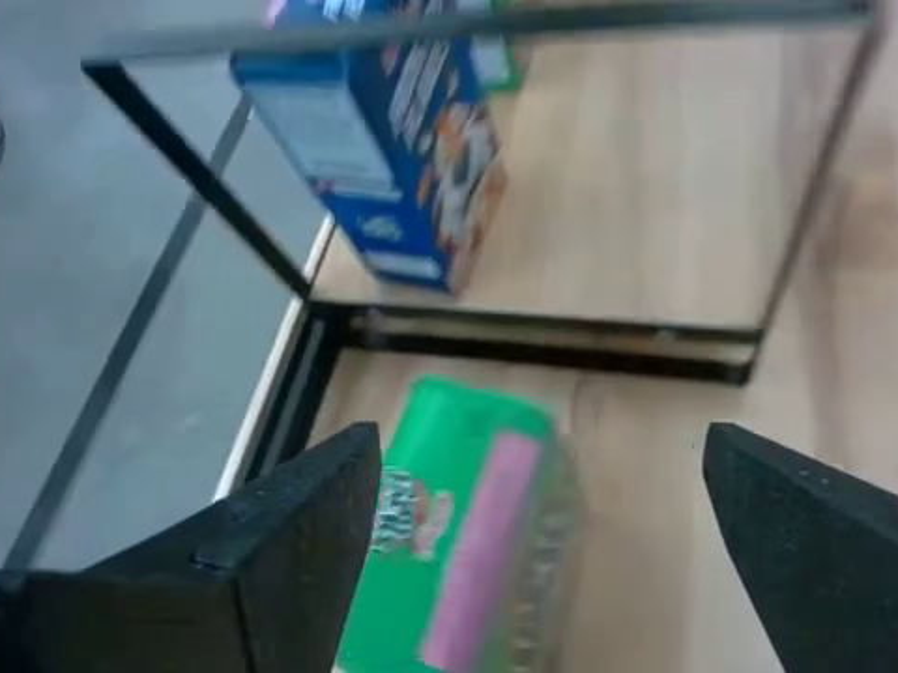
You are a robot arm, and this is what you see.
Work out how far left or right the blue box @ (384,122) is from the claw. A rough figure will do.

left by 4 centimetres

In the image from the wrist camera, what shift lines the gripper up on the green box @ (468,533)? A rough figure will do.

left by 2 centimetres and down by 3 centimetres

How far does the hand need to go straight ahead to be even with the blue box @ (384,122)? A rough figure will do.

10 centimetres

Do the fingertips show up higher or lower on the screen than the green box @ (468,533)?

higher

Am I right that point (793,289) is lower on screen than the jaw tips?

no

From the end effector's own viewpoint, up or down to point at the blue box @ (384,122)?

up

